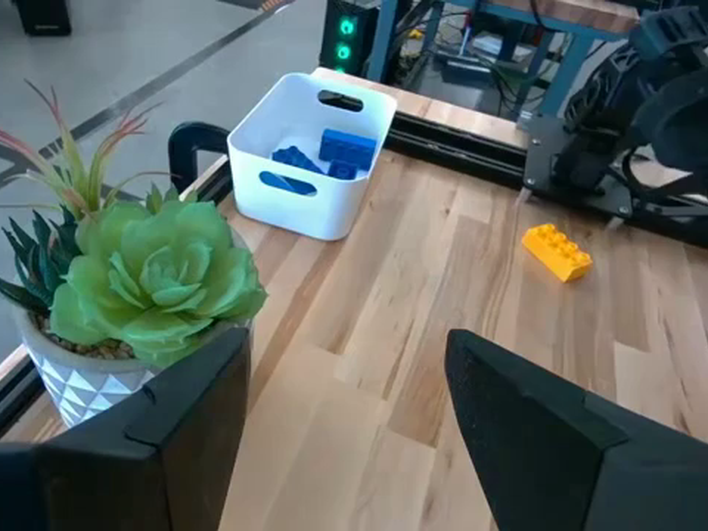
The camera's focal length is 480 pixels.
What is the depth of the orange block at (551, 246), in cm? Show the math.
Actual size ≈ 7.0 cm
Edge pixels: (531, 228), (583, 274)
Apparent size = √((583 - 531)² + (274 - 228)²) = 69 px
Distance from the camera = focal length · actual size / apparent size = 480 · 7.0 / 69 = 48.7 cm
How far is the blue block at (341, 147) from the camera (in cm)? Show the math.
Actual size ≈ 6.2 cm
Edge pixels: (322, 143), (374, 155)
Apparent size = √((374 - 322)² + (155 - 143)²) = 53 px
Distance from the camera = focal length · actual size / apparent size = 480 · 6.2 / 53 = 56.2 cm
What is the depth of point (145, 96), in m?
2.48
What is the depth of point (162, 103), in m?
2.44
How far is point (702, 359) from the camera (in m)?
0.43
